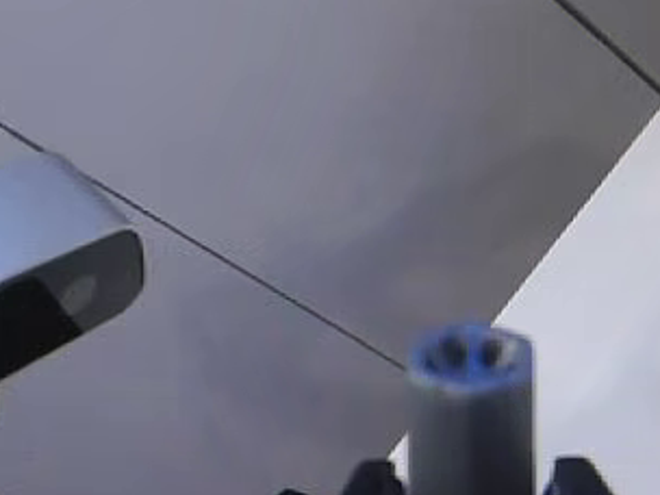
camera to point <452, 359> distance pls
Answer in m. 0.101 meters
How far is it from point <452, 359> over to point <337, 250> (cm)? 106.0 centimeters
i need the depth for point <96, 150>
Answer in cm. 107.9 centimeters
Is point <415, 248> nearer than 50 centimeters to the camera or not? No
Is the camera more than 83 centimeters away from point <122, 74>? Yes
